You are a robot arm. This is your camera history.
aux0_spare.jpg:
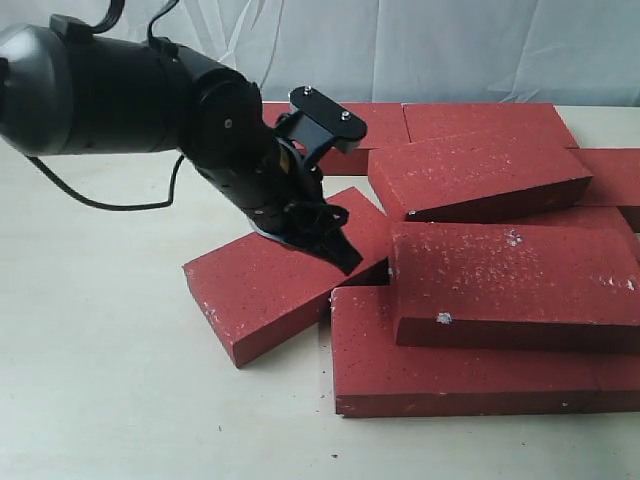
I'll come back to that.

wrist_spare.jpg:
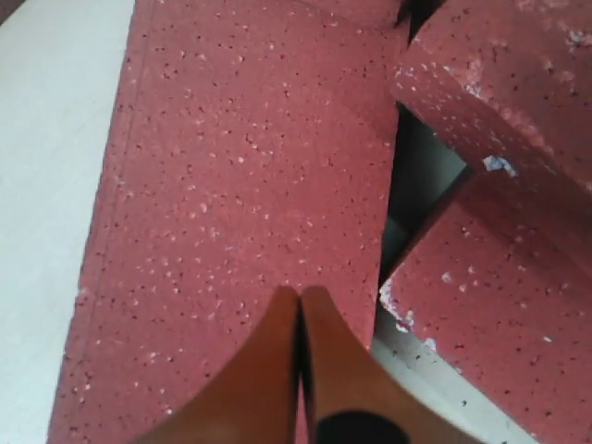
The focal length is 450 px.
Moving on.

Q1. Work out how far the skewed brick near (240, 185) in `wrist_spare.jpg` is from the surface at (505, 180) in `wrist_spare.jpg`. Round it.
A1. Best guess: 10 centimeters.

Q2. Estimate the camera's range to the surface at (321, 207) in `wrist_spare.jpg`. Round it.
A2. Somewhere near 18 centimeters.

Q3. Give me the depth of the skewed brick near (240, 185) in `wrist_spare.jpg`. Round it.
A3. The skewed brick near (240, 185) in `wrist_spare.jpg` sits about 19 centimeters away.

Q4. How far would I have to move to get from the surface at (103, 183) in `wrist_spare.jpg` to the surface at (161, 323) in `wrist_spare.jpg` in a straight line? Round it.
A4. Just about 6 centimeters.

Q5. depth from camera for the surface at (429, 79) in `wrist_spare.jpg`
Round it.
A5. Looks like 15 centimeters.

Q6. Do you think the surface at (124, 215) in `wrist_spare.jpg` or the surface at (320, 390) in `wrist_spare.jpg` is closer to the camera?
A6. The nearer one is the surface at (320, 390) in `wrist_spare.jpg`.

